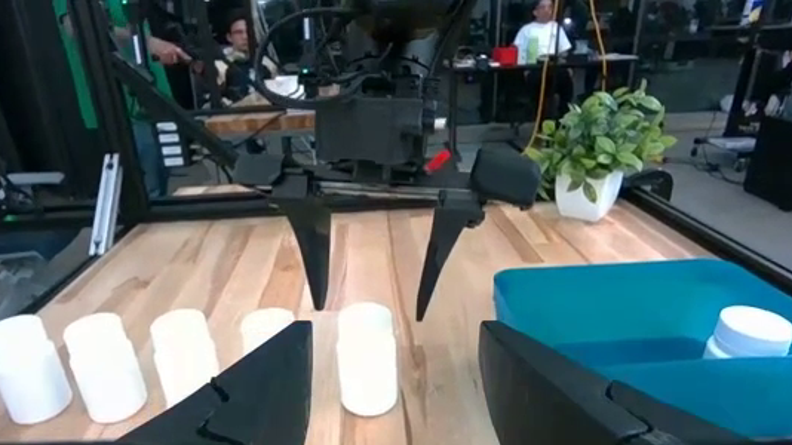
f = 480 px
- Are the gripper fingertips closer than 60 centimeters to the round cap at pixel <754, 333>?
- yes
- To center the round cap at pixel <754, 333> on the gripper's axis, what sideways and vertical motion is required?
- 21.8 centimeters to the right, then 8.0 centimeters down
